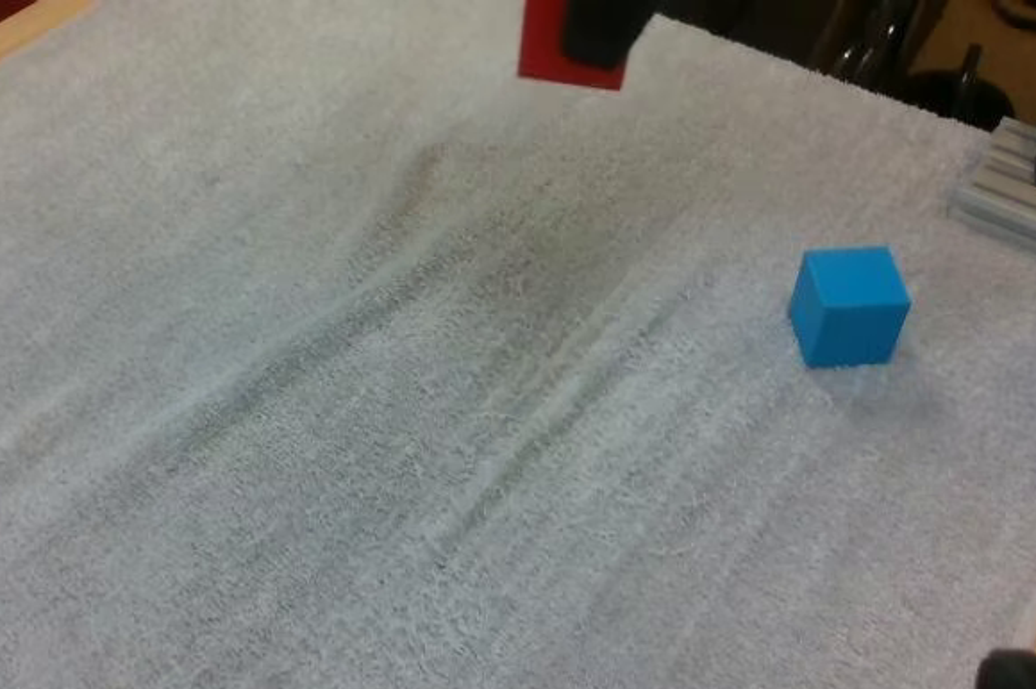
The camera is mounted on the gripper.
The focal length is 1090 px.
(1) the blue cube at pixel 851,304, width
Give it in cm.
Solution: I'd say 5.4 cm.
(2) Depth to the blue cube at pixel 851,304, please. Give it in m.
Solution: It's roughly 0.474 m from the lens.
